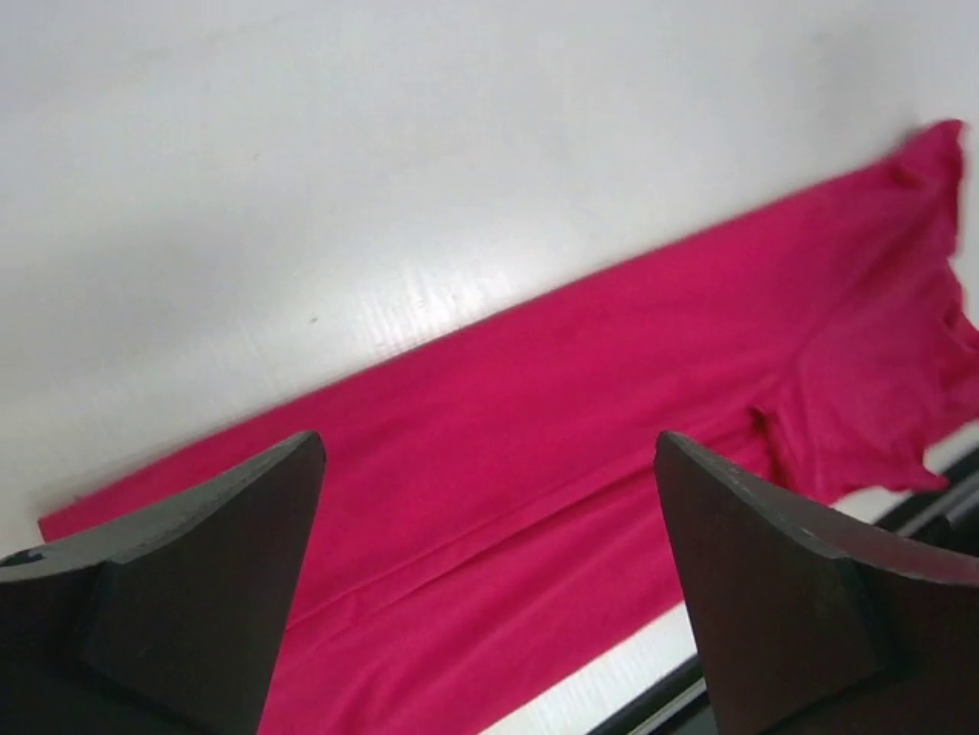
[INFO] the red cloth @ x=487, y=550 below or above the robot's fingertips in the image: below
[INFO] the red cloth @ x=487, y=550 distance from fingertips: 203mm
